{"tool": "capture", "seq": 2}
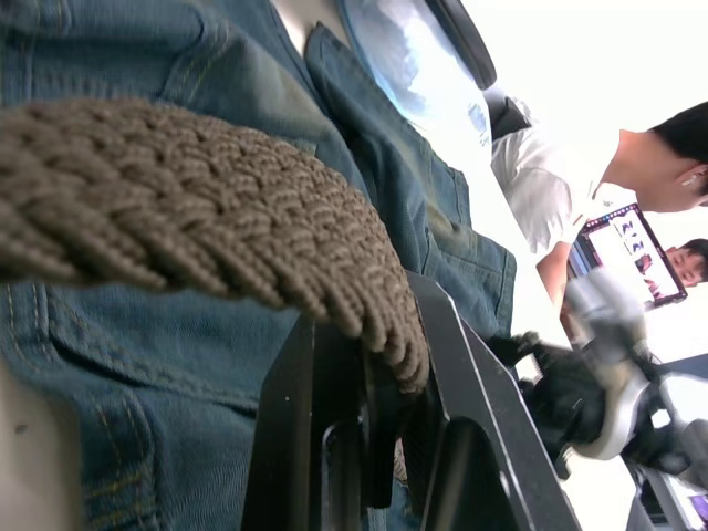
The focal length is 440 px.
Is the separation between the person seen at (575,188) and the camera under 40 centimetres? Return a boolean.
False
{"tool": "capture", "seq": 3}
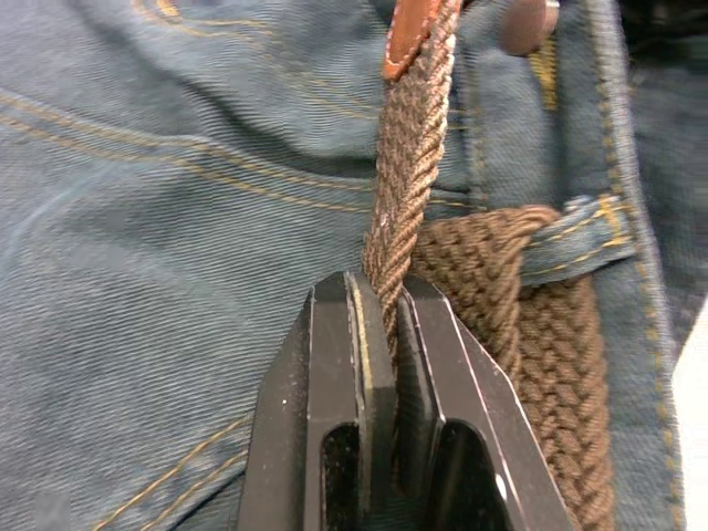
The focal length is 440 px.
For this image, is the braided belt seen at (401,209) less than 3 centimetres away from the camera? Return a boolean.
False
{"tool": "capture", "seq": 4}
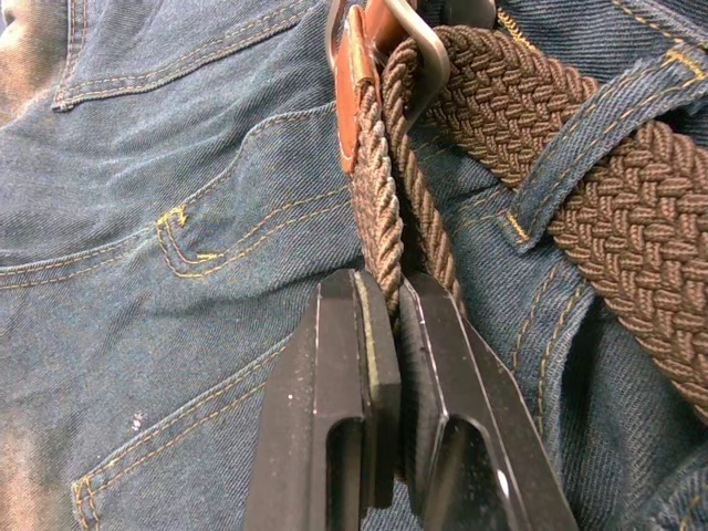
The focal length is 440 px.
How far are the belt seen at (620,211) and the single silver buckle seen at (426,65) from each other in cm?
Roughly 5.2 centimetres
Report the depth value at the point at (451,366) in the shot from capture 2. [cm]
Roughly 6.3 centimetres
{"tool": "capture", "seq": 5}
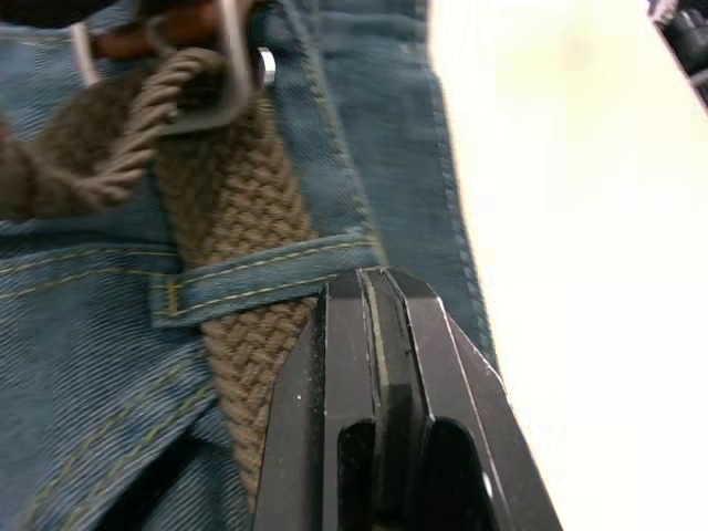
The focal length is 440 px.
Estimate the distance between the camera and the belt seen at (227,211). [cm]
Roughly 9.8 centimetres
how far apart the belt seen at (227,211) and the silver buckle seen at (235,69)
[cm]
Roughly 3.1 centimetres
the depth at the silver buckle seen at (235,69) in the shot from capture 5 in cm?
Roughly 9.4 centimetres
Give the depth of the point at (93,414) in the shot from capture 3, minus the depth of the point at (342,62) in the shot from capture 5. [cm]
-4.4 centimetres
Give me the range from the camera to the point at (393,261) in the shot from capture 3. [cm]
Roughly 7.7 centimetres
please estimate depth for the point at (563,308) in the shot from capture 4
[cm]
Roughly 9.2 centimetres
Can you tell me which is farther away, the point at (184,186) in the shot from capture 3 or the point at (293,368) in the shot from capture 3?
The point at (184,186) in the shot from capture 3
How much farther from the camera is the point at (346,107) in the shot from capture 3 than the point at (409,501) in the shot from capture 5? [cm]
6.6 centimetres
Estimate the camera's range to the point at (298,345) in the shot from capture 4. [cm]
Roughly 6.8 centimetres
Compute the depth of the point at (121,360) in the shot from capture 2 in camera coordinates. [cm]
Roughly 15.2 centimetres
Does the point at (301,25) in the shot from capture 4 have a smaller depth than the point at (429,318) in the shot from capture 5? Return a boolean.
False
